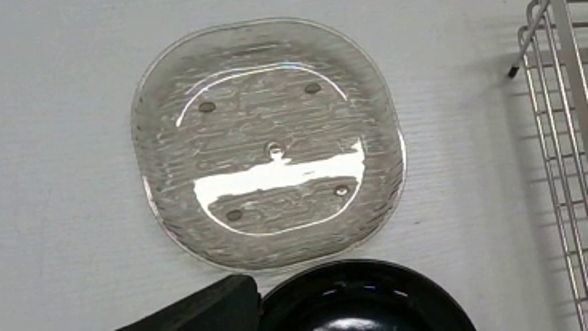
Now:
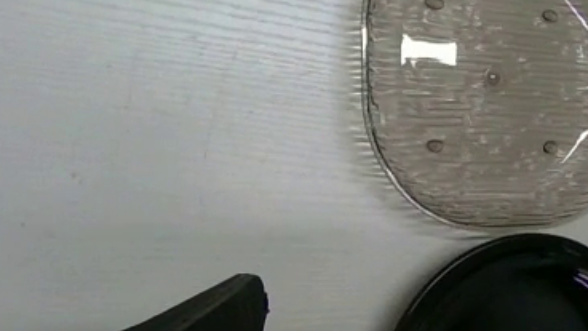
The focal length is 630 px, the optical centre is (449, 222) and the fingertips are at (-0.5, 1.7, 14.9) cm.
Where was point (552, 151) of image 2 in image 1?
[342, 192]
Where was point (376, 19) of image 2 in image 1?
[160, 133]
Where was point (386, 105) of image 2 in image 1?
[182, 194]
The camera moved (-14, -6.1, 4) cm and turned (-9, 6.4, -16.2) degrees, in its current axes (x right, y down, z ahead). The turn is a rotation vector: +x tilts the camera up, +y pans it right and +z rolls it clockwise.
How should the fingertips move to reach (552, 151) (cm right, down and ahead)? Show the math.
Match in image 1: (342, 192)
Lens distortion: small
With the camera's turn undone = (342, 192) rotated by (9, -6.4, 16.2) degrees = (293, 50)
Shift in x = 293 − 552 = -259 px
Pixels from centre = 293 − 449 = -156 px
Depth = (focal length × move right − pixels from centre × move ahead) / shift = (630 × (-14) − (-156) × 4) / (-259) = (-8820 − (-624)) / (-259) = -8196 / (-259) = 31.6 cm
Right of the camera = (x − centre x) × depth / focal length = (552 − 449) × 31.6 / 630 = 5.2 cm
Down from the camera = (y − centre y) × depth / focal length = (151 − 222) × 31.6 / 630 = -3.6 cm
From the fingertips = (right, down, depth) − fingertips = (5.2, -3.6, 31.6) − (-0.5, 1.7, 14.9) = (5.7, -5.3, 16.7) cm
Between the fingers? no
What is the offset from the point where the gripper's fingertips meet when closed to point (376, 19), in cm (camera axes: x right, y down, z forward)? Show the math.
Match in image 1: (160, 133)
Lens distortion: small
With the camera's turn undone = (160, 133) rotated by (9, -6.4, 16.2) degrees = (110, -76)
Shift in x = 110 − 376 = -266 px
Pixels from centre = 110 − 449 = -339 px
Depth = (focal length × move right − pixels from centre × move ahead) / shift = (630 × (-14) − (-339) × 4) / (-266) = (-8820 − (-1356)) / (-266) = -7464 / (-266) = 28.1 cm
Right of the camera = (x − centre x) × depth / focal length = (376 − 449) × 28.1 / 630 = -3.3 cm
Down from the camera = (y − centre y) × depth / focal length = (19 − 222) × 28.1 / 630 = -9.1 cm
From the fingertips = (right, down, depth) − fingertips = (-3.3, -9.1, 28.1) − (-0.5, 1.7, 14.9) = (-2.8, -10.8, 13.2) cm
Between the fingers? no
